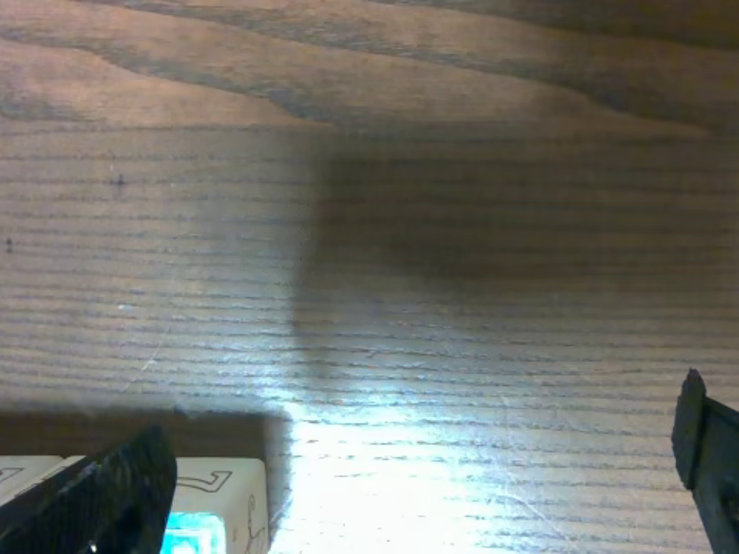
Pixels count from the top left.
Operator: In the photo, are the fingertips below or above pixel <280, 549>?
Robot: above
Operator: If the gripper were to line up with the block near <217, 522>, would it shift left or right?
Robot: left
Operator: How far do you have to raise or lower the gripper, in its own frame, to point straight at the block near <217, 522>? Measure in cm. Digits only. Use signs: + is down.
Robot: 3.1
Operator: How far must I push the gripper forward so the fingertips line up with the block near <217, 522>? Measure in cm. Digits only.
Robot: 1.0
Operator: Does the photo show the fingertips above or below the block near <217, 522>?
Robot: above
